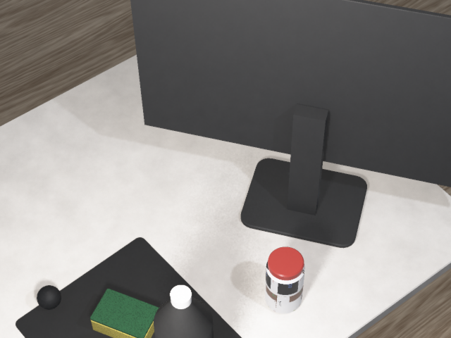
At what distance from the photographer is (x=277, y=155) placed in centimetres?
193.7

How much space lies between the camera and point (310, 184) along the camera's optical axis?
5.787ft

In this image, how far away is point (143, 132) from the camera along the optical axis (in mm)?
1978

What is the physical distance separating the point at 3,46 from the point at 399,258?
168.7 cm

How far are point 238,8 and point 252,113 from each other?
0.791 ft

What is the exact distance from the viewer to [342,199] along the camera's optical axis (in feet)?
6.08

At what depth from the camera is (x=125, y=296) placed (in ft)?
5.54

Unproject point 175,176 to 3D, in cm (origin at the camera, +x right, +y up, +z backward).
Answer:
(-9.7, -1.5, -190.6)

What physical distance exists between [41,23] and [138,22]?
61.68 inches

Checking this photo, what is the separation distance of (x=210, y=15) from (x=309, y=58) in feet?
0.56

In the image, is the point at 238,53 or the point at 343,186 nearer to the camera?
the point at 238,53

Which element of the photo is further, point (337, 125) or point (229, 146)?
point (229, 146)

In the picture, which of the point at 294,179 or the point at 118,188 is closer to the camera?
the point at 294,179

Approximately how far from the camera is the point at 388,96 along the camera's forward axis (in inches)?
61.94

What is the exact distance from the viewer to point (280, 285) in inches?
64.37

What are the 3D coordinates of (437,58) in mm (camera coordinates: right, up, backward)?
(323, 169, -1482)

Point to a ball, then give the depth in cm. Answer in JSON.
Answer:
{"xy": [48, 297], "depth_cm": 169.0}

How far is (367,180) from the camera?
1.90 m

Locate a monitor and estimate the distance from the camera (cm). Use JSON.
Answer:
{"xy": [303, 98], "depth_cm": 163.1}
